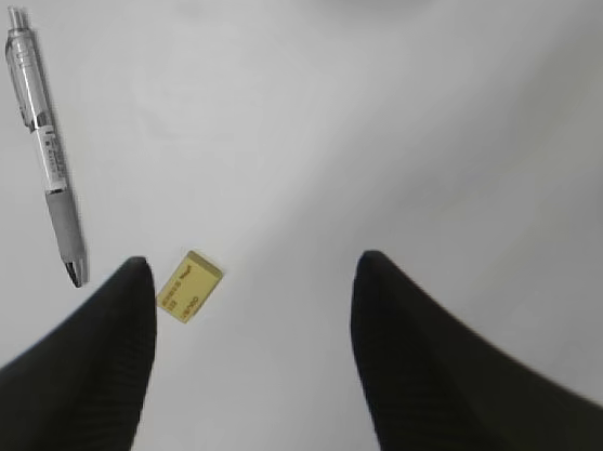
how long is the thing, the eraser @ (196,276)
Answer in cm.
3.5cm

